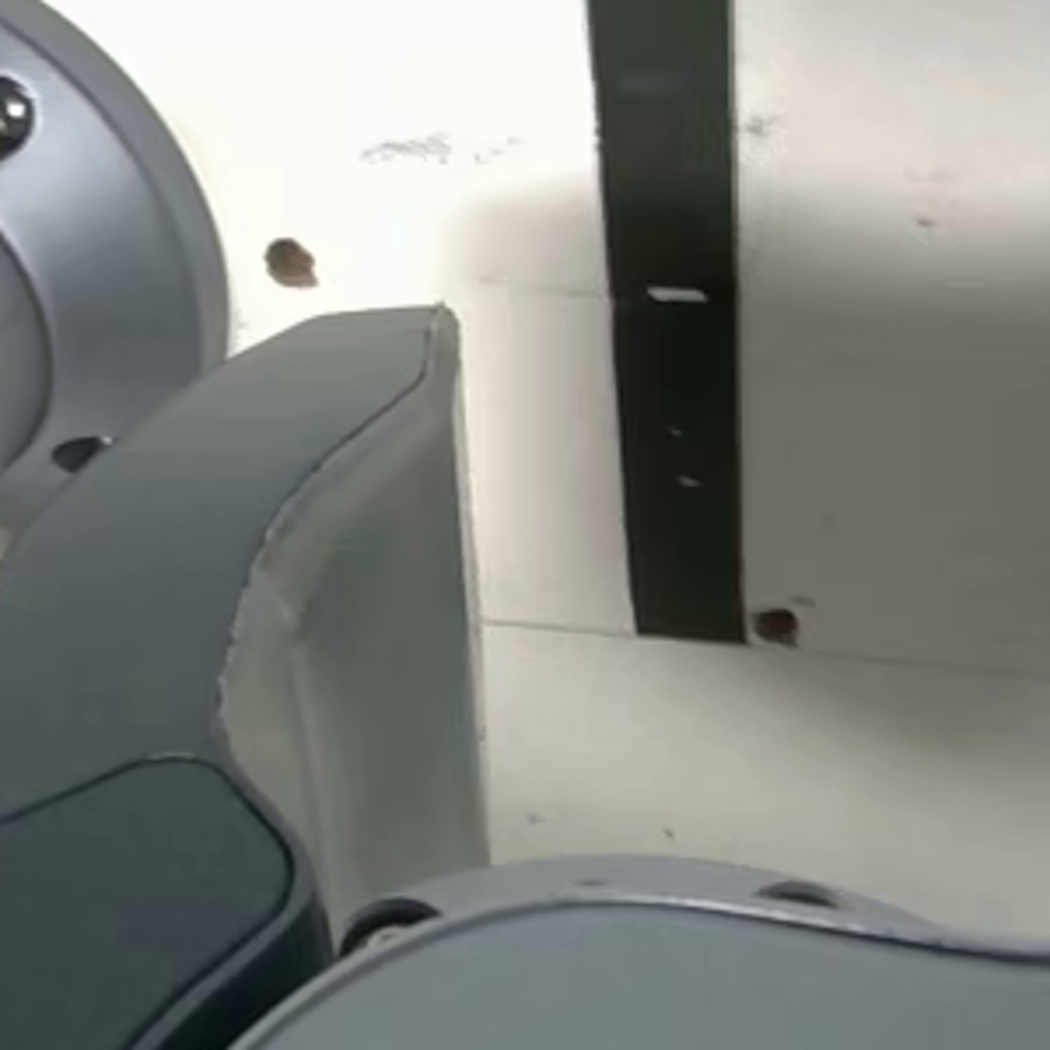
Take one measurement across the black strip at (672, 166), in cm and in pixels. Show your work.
Actual span ≈ 1.9 cm
Endpoints: (604, 169), (733, 165)
Span in pixels = √((733 − 604)² + (169 − 165)²) = 129 px
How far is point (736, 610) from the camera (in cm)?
23.8
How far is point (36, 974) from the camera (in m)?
0.066
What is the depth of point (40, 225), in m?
0.208
